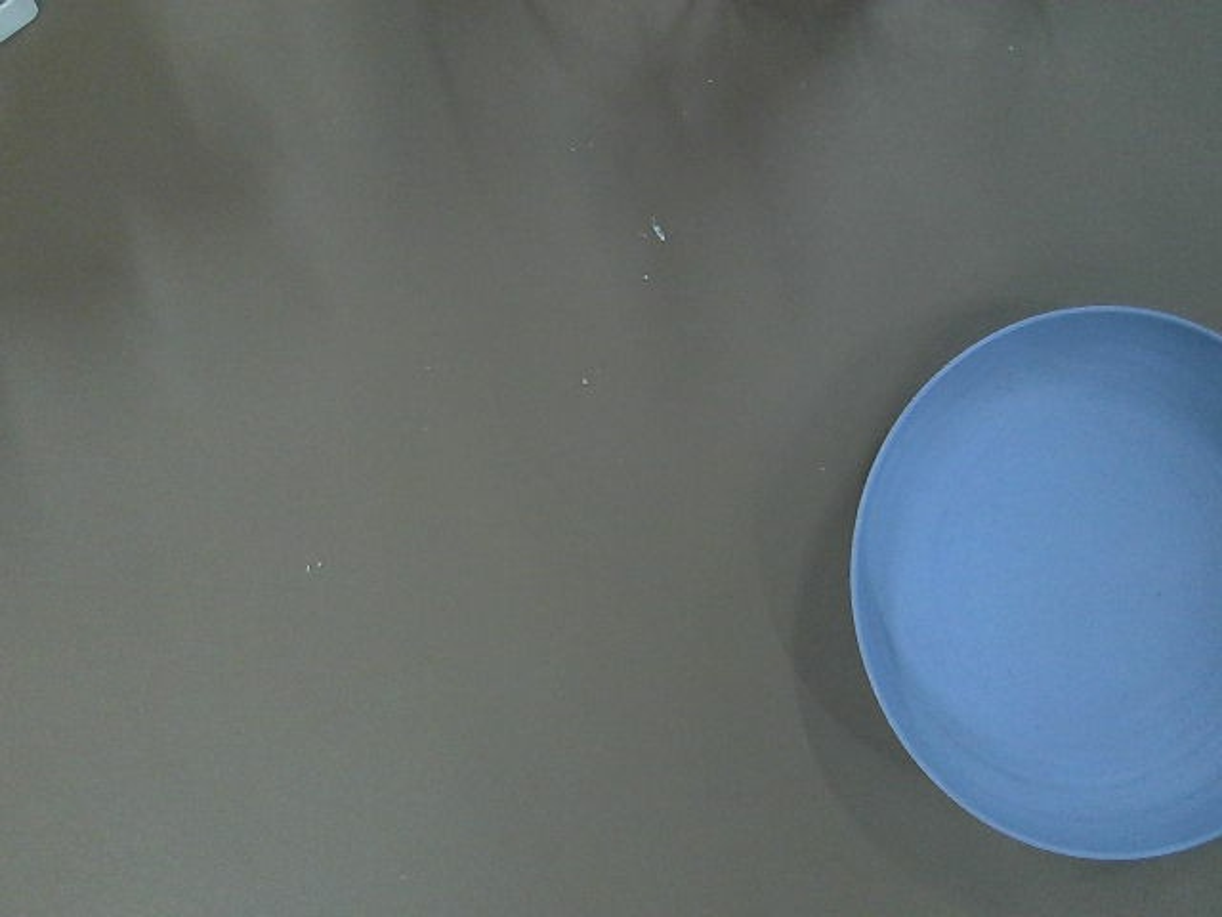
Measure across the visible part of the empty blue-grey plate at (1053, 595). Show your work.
Real size ≈ 21.2 cm
Edge pixels: (1035, 316), (1035, 847)
Apparent size = 847 - 316 = 531 px
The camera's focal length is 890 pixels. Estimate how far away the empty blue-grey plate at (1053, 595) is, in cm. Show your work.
Depth = focal length · real size / apparent size = 890 · 21.2 / 531 = 35.5 cm
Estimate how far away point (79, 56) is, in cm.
36.4
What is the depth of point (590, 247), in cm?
37.6
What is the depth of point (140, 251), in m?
0.36
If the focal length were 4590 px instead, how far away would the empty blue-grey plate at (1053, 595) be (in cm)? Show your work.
Depth = focal length · real size / apparent size = 4590 · 21.2 / 531 = 183.3 cm
